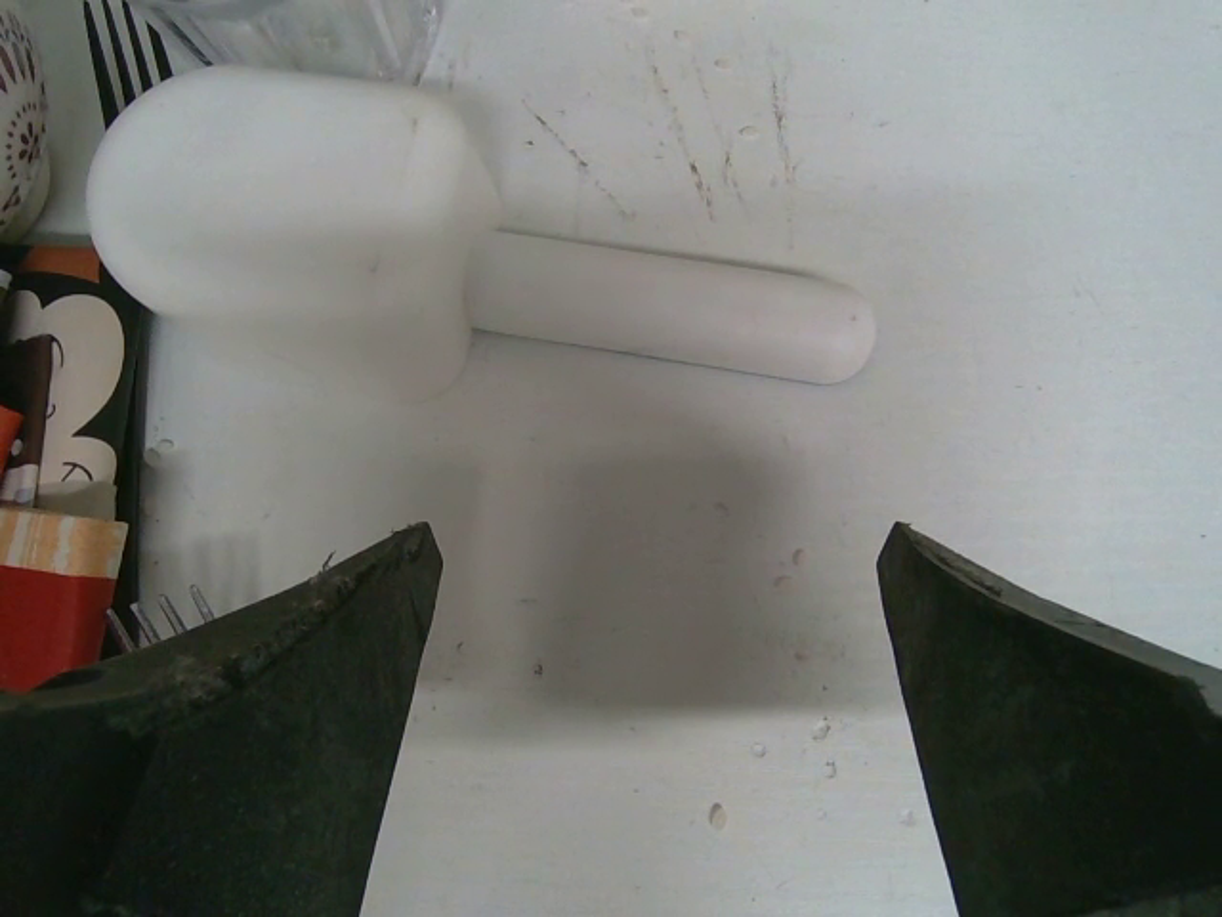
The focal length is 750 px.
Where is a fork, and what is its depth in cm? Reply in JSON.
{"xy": [134, 39], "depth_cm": 20.7}
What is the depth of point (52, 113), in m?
0.196
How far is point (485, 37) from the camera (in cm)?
21.9
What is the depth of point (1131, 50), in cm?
20.5
